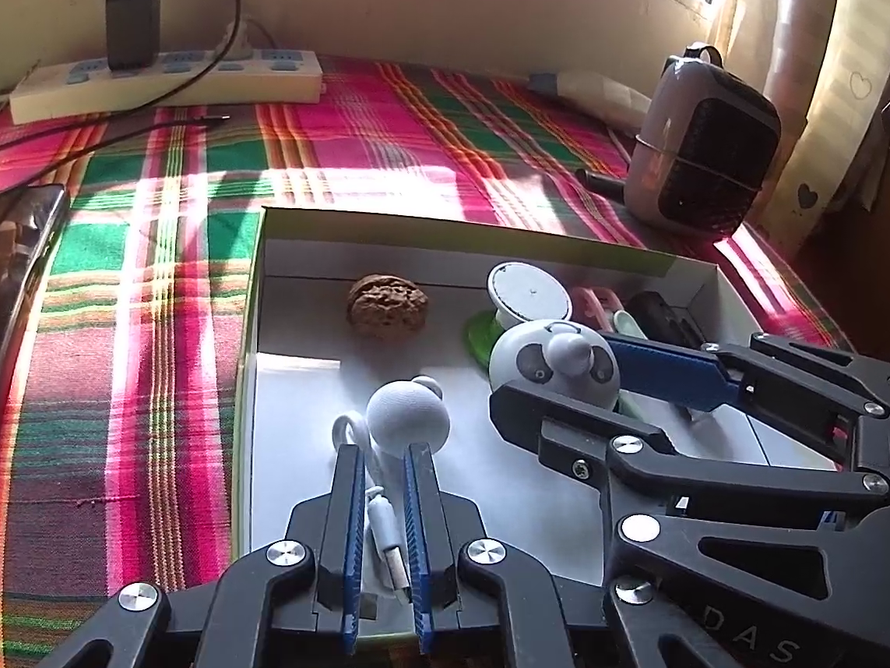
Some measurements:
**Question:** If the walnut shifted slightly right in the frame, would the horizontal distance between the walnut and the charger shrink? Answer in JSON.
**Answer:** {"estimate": "no"}

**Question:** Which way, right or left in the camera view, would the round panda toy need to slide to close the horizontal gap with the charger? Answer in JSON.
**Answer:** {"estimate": "left"}

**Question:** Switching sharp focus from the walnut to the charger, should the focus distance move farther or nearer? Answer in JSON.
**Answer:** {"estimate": "farther"}

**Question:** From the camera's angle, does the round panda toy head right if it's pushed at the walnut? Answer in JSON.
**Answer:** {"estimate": "no"}

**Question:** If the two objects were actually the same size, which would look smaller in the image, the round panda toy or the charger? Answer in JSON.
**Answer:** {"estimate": "the charger"}

